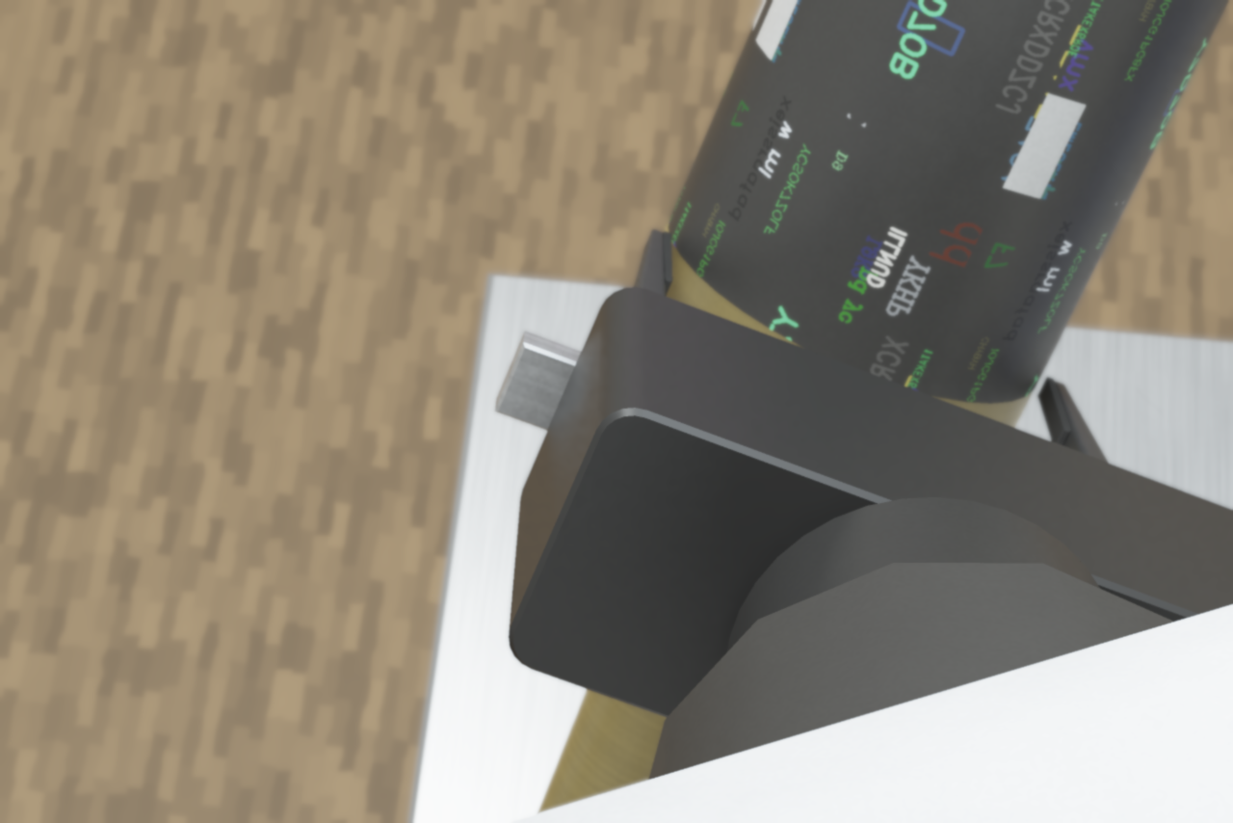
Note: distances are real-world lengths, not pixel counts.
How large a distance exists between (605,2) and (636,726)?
1307 millimetres

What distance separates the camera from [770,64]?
1.680 ft

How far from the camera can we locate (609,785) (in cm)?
57.4

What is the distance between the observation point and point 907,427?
43.4 centimetres

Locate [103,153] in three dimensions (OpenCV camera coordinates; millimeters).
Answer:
(-315, -158, 1772)

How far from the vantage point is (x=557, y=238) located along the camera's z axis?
1.74 m

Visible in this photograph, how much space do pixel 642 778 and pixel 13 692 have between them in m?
1.08

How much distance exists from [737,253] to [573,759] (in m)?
0.12

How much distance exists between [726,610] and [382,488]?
1.25 m

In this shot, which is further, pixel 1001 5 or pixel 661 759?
pixel 1001 5

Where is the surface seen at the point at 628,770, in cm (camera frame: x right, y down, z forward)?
(0.2, 7.1, 57.1)

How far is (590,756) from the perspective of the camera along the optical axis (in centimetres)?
57.5

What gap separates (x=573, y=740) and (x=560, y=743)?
0.14m

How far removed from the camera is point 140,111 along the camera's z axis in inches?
70.39

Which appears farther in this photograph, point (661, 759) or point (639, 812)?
point (661, 759)

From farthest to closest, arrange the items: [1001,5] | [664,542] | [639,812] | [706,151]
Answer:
[706,151], [1001,5], [664,542], [639,812]

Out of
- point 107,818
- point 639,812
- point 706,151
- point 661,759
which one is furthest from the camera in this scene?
point 107,818

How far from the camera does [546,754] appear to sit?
716mm

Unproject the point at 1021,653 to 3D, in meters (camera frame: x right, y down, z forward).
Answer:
(0.047, 0.028, 0.336)

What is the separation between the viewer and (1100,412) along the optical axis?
767 millimetres

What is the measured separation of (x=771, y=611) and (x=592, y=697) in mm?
185

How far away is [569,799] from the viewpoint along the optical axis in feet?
1.90
